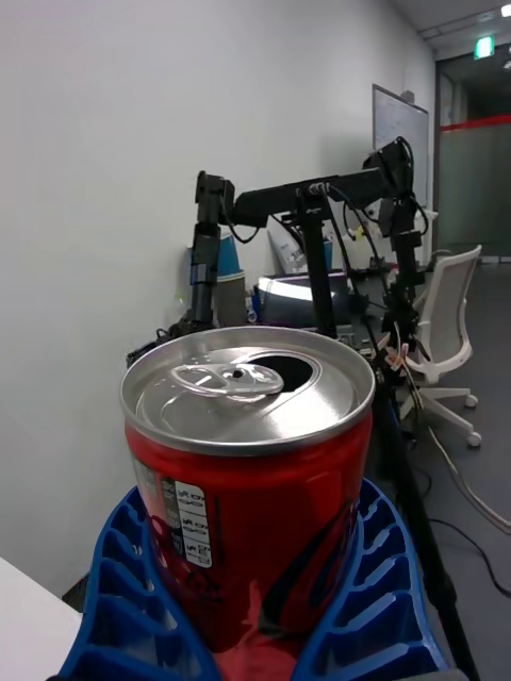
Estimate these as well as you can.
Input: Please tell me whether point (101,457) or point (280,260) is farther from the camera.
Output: My answer is point (280,260).
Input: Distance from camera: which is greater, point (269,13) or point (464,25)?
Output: Point (464,25), it's more distant.
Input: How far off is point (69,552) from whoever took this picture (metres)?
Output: I'd say 1.38 m.
